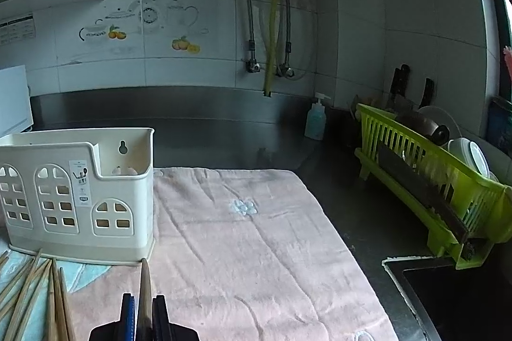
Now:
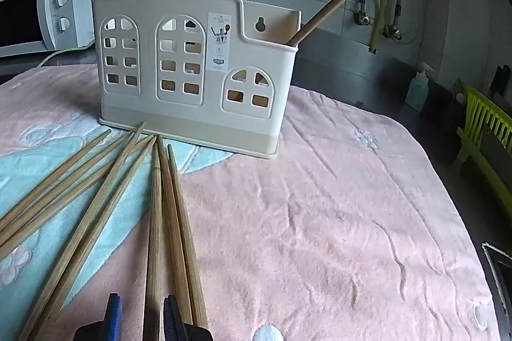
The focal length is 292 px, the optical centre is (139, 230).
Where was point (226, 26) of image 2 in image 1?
[83, 170]
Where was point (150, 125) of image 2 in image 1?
[46, 250]
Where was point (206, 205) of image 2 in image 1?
[88, 318]
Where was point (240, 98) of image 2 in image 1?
[106, 224]
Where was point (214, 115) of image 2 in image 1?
[90, 240]
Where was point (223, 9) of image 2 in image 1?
[79, 155]
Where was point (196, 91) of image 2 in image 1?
[72, 223]
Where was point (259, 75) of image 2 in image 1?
[117, 204]
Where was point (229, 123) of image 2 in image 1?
[103, 244]
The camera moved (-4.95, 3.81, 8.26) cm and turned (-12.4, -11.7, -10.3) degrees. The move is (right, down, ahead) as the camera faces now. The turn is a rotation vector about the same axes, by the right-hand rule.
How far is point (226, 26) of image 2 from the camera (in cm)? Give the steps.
Match in image 1: (83, 170)
Lens distortion: too large to triangulate
Depth ~ 17.9 cm
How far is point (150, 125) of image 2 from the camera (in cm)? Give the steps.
Match in image 1: (46, 250)
Lens distortion: too large to triangulate
Depth ~ 27.6 cm
